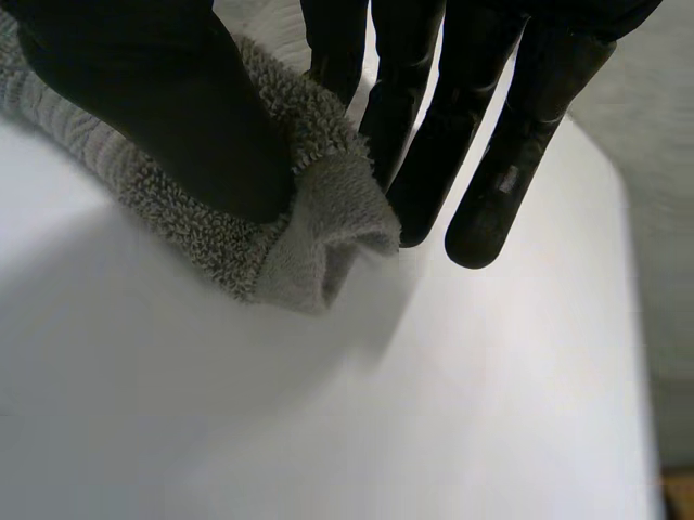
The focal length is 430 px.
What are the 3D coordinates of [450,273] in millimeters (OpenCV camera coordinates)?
(55, 9, 217)

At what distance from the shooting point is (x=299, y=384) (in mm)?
141

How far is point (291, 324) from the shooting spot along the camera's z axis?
149 millimetres

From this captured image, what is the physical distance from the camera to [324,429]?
14.0 cm

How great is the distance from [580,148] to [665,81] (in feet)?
0.430

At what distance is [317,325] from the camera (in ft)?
0.510

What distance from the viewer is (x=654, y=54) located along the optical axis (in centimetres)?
51.2

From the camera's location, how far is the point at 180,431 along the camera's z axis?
11.4 centimetres

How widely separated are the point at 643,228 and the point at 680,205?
54mm

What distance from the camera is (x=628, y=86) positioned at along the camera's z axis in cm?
53.9

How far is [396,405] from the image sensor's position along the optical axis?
163mm

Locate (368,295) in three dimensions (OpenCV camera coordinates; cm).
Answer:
(1.0, 1.6, 17.7)

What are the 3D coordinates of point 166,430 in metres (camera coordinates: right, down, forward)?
(-0.047, 0.046, 0.112)

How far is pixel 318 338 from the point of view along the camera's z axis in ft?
0.502

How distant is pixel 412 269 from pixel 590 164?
43.1 centimetres

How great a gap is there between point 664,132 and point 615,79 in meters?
0.094
